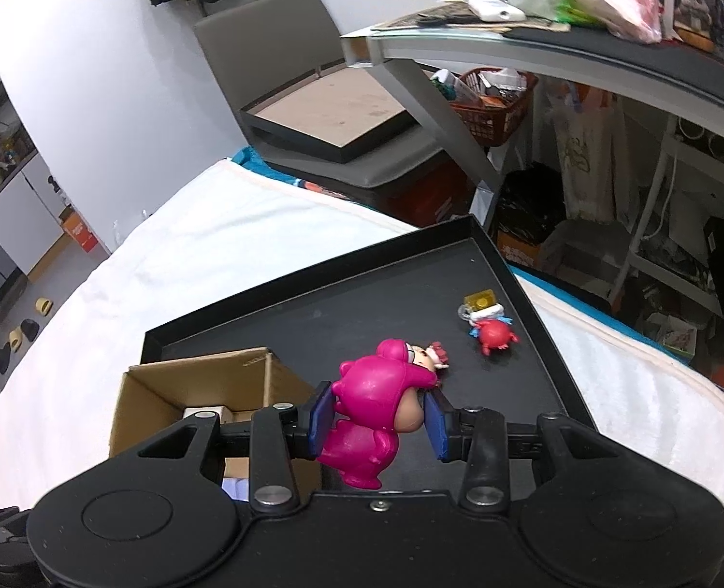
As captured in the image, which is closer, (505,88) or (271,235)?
(271,235)

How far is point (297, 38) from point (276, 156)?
38.4 centimetres

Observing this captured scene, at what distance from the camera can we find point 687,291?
44.5 cm

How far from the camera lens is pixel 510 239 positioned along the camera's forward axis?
695mm

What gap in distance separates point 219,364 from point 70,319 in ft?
1.758

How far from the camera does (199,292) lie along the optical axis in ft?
1.467

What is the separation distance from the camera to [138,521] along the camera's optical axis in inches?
1.67

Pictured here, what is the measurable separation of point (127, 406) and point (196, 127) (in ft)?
5.025

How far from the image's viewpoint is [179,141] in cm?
136.2

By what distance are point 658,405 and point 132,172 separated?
68.28 inches

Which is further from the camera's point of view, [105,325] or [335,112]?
[335,112]

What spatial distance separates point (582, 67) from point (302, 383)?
31.8 cm

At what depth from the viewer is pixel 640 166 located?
43.7 centimetres

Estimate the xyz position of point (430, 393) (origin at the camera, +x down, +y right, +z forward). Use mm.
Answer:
(34, 24, 120)

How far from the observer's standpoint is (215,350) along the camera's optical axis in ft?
1.207

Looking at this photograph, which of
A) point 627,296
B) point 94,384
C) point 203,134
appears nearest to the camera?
point 94,384

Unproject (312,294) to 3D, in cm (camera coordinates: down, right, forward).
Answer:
(0.1, -5.2, 37.8)

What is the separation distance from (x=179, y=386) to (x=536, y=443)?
0.276 metres

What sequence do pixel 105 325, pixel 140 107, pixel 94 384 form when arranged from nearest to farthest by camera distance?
pixel 94 384 < pixel 105 325 < pixel 140 107

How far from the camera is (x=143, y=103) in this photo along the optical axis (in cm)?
115.9

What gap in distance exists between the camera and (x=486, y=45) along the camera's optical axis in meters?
0.224

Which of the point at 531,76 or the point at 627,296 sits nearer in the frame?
the point at 531,76

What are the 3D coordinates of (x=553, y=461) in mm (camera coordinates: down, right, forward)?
(36, 41, 63)
